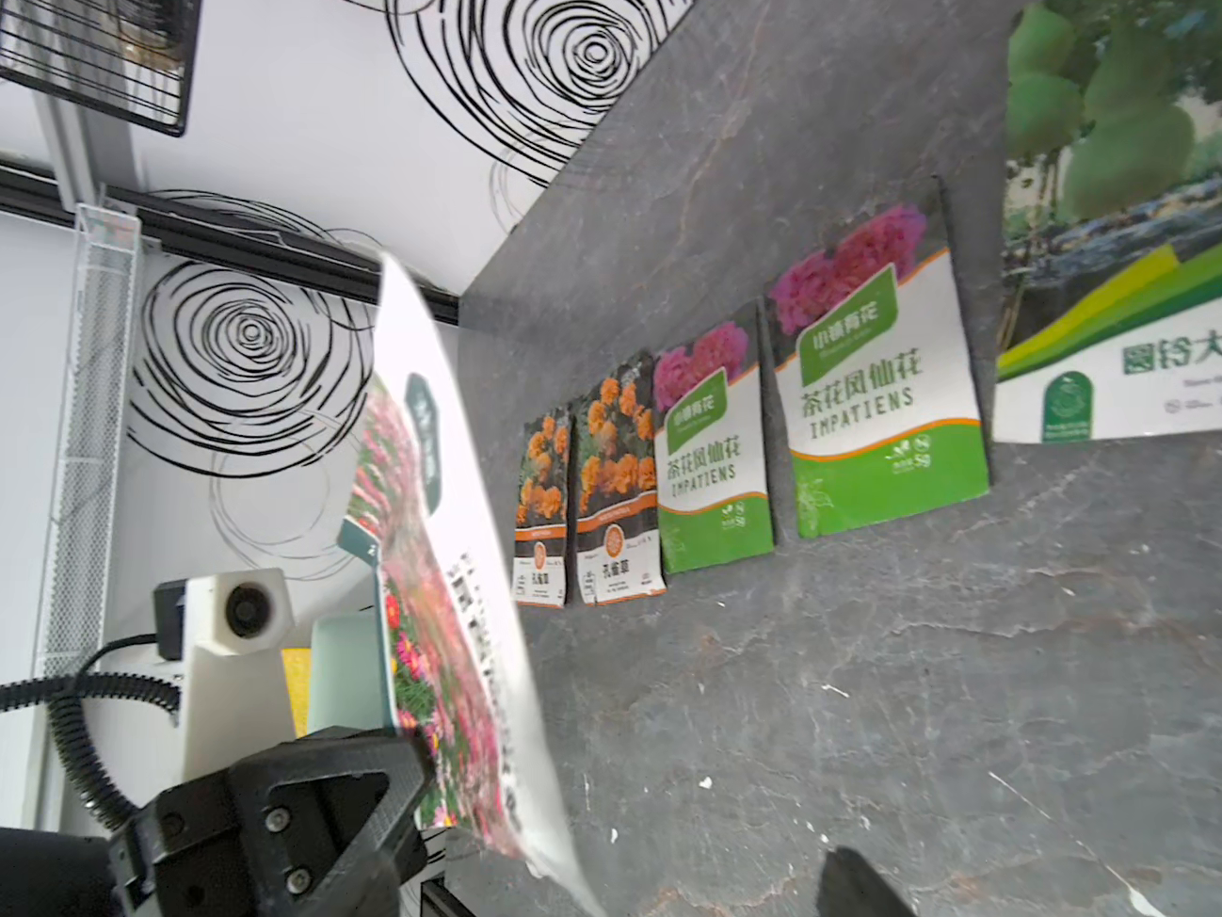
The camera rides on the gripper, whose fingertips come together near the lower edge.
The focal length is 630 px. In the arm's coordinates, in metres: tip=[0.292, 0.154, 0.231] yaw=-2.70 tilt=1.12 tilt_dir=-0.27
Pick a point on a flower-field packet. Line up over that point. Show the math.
Flower-field packet: pixel (860, 314)
Spot straight below the gripper: (1172, 747)
Gap right in the image ≈ -0.103 m
Gap up in the image ≈ 0.184 m
Image right, in the arm's axes = (cos(yaw), sin(yaw)) = (cos(-2.70), sin(-2.70)) = (-0.904, -0.427)
Image up, in the arm's axes = (-sin(yaw), cos(yaw)) = (0.427, -0.904)
Move = gap right * image right + gap up * image up = -0.103 * (-0.904, -0.427) + 0.184 * (0.427, -0.904) = (0.172, -0.122) m
New position = tip + move = (0.292, 0.154) + (0.172, -0.122) = (0.464, 0.032) m
Distance to move = sqrt(0.172^2 + (-0.122)^2) = 0.211 m
Lined up before the move (within 0.02 m)? 0.211 >= 0.02, so no
